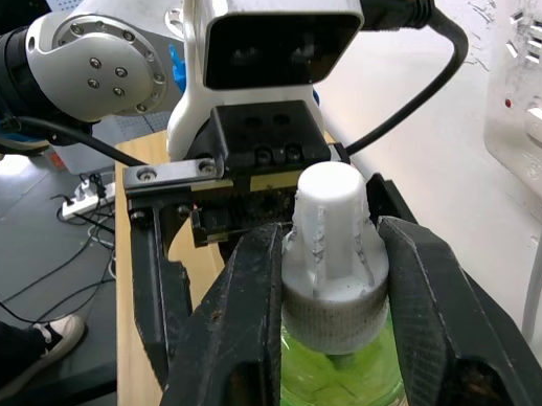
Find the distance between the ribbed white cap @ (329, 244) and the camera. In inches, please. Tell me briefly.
Roughly 3.3 inches from the viewpoint.
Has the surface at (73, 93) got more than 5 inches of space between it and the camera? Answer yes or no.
Yes
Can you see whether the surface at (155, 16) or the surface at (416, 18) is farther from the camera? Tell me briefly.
The surface at (155, 16) lies farther out.
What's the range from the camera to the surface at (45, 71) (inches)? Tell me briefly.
8.1 inches, roughly.
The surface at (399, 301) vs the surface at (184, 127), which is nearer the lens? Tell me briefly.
The nearer one is the surface at (399, 301).
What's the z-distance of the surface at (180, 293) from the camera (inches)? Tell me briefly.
Roughly 4.5 inches.
